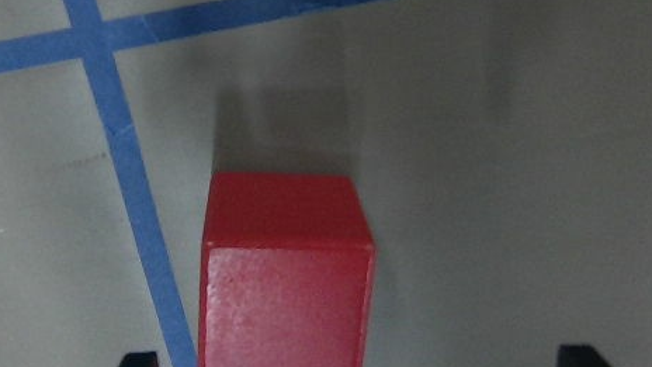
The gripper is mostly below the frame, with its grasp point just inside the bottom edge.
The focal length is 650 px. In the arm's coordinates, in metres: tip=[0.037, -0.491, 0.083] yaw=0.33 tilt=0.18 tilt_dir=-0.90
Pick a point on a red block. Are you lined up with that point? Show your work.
Red block: at (287, 281)
Spot straight below the gripper: (339, 296)
Gap right in the picture ≈ -0.014 m
Gap up in the picture ≈ 0.005 m
Picture right, in the arm's axes = (cos(yaw), sin(yaw)) = (cos(0.33), sin(0.33)) = (0.946, 0.324)
Picture up, in the arm's axes = (-sin(yaw), cos(yaw)) = (-0.324, 0.946)
Move = gap right × picture right + gap up × picture up = -0.014 × (0.946, 0.324) + 0.005 × (-0.324, 0.946) = (-0.015, 0.000) m
Target = tip + move = (0.037, -0.491) + (-0.015, 0.000) = (0.022, -0.491) m
Distance to move = √((-0.015)² + 0.000²) = 0.015 m
Lined up (within 0.02 m)? 0.015 < 0.02, so yes
